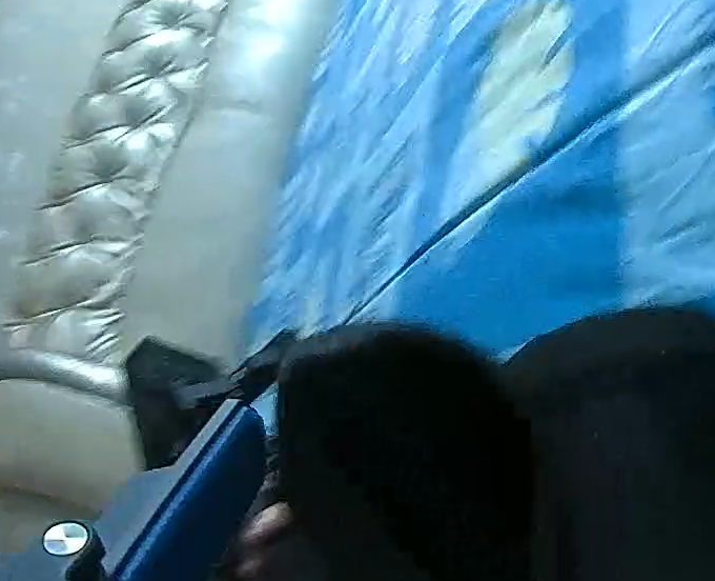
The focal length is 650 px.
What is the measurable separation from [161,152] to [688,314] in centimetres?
145.3

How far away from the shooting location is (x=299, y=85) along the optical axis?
1465 mm

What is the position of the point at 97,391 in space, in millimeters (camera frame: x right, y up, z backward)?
(-550, -214, -1268)

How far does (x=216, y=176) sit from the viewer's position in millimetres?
1412

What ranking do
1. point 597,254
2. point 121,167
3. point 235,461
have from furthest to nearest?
point 121,167, point 597,254, point 235,461

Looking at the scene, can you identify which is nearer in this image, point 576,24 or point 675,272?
point 675,272

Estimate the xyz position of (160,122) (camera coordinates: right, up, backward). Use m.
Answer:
(-0.485, 0.381, -1.469)

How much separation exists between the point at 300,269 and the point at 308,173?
0.900 feet

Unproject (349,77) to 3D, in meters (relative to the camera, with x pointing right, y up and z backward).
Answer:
(-0.020, 0.332, -0.987)

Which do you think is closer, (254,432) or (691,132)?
(254,432)

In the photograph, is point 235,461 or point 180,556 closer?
point 180,556

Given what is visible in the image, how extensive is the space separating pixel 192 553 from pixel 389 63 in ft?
2.222

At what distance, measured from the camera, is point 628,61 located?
7.99 inches

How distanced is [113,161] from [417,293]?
127.6 cm

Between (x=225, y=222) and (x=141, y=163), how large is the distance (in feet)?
0.887

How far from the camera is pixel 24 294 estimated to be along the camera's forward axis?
138.8 cm

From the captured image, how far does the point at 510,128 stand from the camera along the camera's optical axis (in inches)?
11.68

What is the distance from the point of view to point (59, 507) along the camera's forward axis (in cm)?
123.5

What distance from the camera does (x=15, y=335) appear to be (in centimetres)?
135.7

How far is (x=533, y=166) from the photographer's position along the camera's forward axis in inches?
10.34

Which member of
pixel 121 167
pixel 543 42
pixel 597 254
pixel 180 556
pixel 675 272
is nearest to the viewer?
pixel 180 556

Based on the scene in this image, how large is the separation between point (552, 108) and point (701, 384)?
16.2cm

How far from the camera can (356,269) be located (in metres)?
0.580
